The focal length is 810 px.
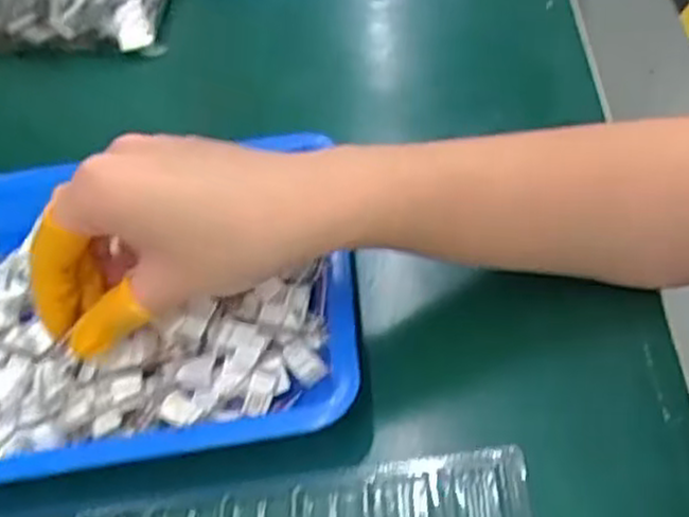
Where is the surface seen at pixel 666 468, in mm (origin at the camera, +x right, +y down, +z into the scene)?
(131, 86, 309)

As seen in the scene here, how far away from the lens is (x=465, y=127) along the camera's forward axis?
0.548 metres

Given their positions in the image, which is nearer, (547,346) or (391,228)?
(391,228)

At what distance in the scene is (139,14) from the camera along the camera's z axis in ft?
1.789

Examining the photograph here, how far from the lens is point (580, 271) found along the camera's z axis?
0.353 m

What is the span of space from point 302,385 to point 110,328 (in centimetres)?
8.1

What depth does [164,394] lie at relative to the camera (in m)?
0.361

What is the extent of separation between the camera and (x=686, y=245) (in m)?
0.338

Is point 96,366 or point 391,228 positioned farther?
point 96,366

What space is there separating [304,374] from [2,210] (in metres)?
0.194

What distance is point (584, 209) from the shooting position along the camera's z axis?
33.1 centimetres

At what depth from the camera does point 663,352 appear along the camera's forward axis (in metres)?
0.339

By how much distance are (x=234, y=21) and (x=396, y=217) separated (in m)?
0.311

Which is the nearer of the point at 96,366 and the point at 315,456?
the point at 315,456

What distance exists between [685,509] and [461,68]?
337 mm

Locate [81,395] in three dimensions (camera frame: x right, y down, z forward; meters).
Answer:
(-0.108, 0.059, 0.364)

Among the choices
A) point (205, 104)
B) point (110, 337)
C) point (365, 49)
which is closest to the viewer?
point (110, 337)

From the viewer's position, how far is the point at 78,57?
566 mm

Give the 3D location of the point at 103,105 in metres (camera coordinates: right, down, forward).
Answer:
(-0.166, -0.108, 0.620)

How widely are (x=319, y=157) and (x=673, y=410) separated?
0.180 meters

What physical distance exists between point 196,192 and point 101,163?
35mm

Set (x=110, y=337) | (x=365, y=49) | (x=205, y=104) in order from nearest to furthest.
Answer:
(x=110, y=337), (x=365, y=49), (x=205, y=104)

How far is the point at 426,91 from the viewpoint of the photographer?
0.548 metres
